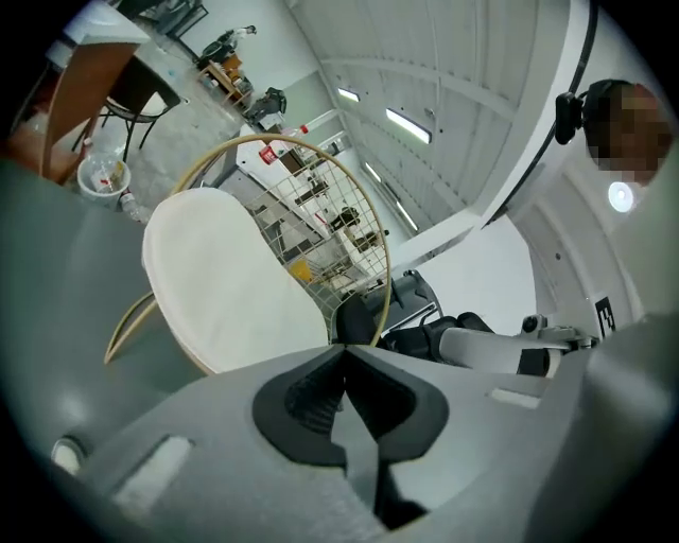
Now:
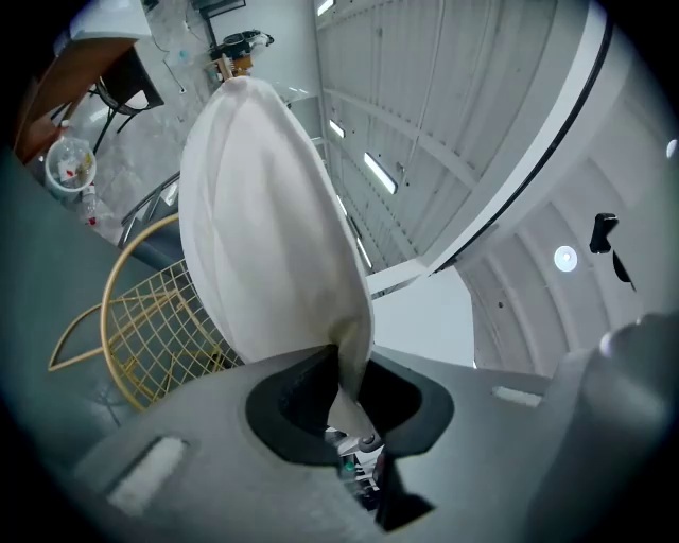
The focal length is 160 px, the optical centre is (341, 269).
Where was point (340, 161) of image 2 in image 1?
[360, 127]
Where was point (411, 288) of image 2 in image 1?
[463, 245]
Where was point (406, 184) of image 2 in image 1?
[440, 130]
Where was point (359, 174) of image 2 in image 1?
[384, 135]
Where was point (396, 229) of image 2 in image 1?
[438, 182]
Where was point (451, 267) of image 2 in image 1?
[503, 217]
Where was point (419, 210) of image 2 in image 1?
[460, 156]
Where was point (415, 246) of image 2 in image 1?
[462, 197]
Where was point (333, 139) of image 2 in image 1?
[347, 107]
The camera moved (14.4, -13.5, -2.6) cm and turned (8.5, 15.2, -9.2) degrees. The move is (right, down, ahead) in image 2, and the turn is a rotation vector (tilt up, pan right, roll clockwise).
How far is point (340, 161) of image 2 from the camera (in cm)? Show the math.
Match in image 1: (360, 127)
Lens distortion: too large to triangulate
Depth ~ 485.9 cm
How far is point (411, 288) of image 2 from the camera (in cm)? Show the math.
Match in image 1: (463, 245)
Lens distortion: too large to triangulate
Depth ~ 311.0 cm
